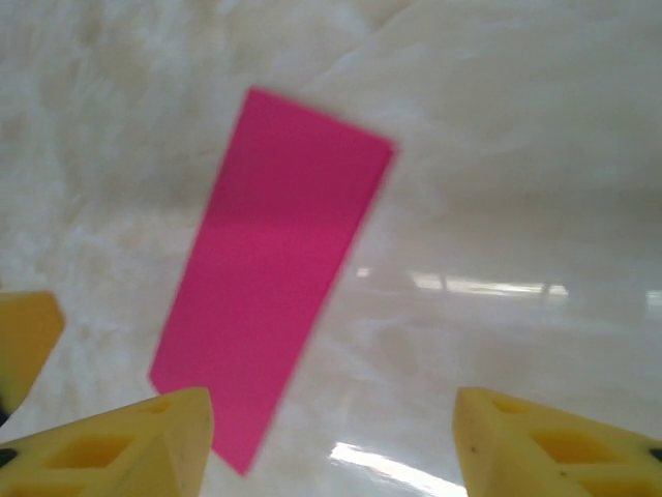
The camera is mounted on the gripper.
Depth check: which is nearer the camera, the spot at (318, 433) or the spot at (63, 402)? The spot at (318, 433)
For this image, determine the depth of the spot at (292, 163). 206 mm
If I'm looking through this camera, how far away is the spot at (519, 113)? 153 mm
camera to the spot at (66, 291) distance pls 314 mm
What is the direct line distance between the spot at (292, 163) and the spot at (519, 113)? 106 mm
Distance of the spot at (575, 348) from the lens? 142 mm
